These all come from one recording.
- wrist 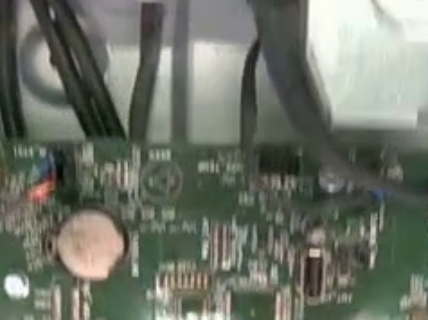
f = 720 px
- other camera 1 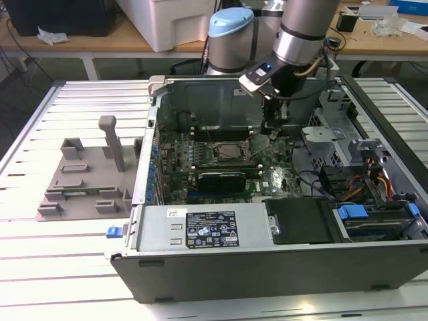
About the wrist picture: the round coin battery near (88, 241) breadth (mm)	20
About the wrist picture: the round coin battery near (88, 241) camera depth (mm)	213
